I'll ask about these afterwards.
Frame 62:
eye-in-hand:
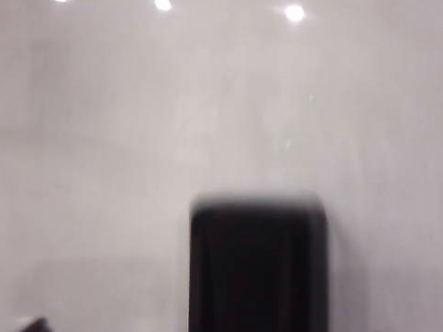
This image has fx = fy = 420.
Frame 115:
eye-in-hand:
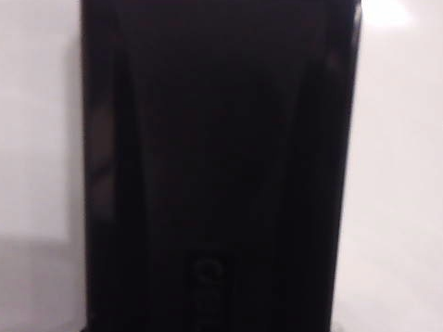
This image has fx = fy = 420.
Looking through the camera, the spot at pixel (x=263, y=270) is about 0.09 metres away.
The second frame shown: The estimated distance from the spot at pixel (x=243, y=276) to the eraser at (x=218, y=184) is 0.02 metres.
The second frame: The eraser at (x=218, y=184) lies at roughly 0.09 metres from the camera.
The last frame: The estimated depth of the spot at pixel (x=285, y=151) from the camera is 0.09 metres.
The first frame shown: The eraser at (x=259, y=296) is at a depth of 0.17 metres.
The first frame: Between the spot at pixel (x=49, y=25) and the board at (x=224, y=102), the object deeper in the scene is the spot at pixel (x=49, y=25).
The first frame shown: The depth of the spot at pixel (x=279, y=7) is 0.19 metres.
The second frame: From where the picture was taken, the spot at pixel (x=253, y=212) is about 0.09 metres away.
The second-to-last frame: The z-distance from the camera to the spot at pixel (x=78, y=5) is 0.24 metres.
